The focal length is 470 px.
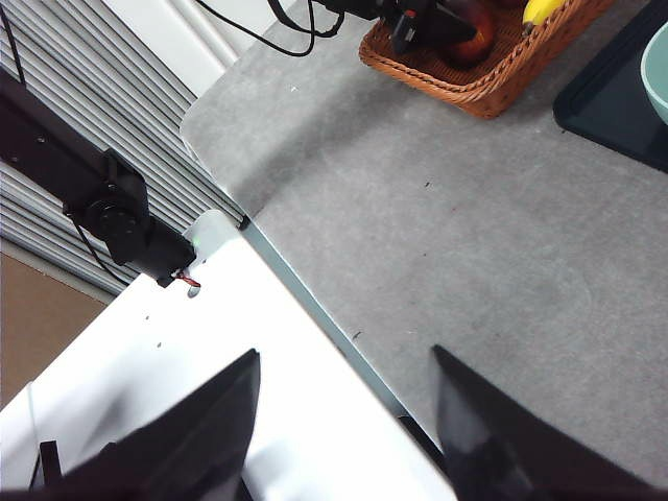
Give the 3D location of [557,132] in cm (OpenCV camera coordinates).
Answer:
(18.3, -10.0, 40.2)

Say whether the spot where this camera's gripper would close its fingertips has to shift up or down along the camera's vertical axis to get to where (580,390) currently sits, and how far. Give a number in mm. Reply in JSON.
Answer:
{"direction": "down", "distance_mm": 60}

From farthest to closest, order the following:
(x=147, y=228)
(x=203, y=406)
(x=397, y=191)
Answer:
(x=147, y=228) → (x=397, y=191) → (x=203, y=406)

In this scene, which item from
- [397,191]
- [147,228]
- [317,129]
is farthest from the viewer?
[317,129]

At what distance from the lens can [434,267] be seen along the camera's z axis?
0.40 metres

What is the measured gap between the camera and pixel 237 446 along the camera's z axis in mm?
104

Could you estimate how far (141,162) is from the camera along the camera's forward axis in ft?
4.71

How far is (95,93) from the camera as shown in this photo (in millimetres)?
1250

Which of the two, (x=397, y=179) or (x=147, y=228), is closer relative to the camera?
(x=397, y=179)

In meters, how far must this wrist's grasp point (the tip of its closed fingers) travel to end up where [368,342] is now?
0.27

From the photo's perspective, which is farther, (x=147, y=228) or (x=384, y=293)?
(x=147, y=228)

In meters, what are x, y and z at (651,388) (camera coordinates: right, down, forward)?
(0.185, 0.083, 0.282)

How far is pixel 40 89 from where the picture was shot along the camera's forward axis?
1.17 m

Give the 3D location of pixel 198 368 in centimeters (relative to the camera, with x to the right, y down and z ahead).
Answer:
(-14.4, 12.0, 47.3)

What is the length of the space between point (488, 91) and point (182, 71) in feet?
3.87

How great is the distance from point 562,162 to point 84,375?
56.0cm

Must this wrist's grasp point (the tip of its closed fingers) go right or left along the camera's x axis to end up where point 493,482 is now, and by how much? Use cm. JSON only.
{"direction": "right", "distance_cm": 2.5}

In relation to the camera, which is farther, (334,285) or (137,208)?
(137,208)

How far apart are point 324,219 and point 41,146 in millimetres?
257

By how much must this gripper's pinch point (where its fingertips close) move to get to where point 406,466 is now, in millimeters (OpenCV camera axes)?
(44, 123, 208)

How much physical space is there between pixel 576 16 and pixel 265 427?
0.44 metres

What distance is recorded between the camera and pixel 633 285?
31.5cm

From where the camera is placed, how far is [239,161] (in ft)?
2.05

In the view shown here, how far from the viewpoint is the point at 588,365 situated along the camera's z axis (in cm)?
30.4

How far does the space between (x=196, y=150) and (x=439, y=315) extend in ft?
1.57

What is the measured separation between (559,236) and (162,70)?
4.123 ft

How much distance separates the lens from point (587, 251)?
341 mm
